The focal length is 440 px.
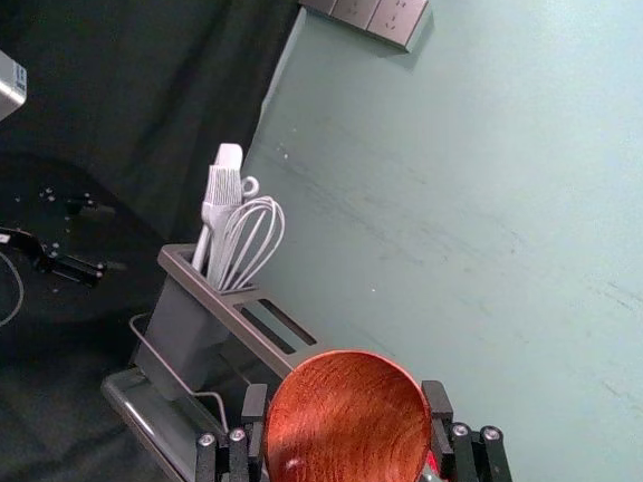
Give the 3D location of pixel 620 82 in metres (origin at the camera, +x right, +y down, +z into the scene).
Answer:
(0.464, -0.247, 0.683)

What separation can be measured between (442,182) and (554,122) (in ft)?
0.671

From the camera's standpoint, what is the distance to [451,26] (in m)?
0.792

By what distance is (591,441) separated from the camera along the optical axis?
0.732 meters

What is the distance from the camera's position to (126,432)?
1.264 ft

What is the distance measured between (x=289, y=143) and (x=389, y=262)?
13.42 inches

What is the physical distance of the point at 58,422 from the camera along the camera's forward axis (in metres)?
0.365

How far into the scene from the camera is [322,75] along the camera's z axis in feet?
3.016

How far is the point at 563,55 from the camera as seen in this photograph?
0.715 metres

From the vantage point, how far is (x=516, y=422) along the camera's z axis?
0.785 metres

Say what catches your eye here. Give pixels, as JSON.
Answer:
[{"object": "wooden spoon", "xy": [348, 422]}]

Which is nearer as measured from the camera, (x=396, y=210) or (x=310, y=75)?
(x=396, y=210)

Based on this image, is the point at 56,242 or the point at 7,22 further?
the point at 7,22

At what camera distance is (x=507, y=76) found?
0.756 meters

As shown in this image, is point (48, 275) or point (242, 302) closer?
point (242, 302)

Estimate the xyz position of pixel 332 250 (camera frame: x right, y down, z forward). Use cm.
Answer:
(2.2, 2.0, 93.4)

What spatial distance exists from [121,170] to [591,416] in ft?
3.223

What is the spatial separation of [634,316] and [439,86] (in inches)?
19.77
